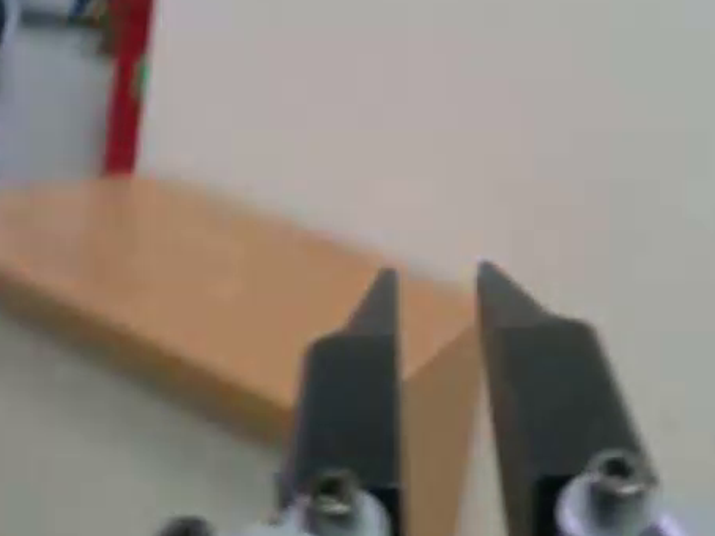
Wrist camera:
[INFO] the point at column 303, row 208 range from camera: 31 inches.
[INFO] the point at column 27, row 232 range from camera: 23 inches.
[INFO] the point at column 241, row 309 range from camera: 22 inches.
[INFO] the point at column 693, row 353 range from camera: 26 inches.
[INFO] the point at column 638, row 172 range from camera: 26 inches.
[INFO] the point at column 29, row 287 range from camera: 19 inches.
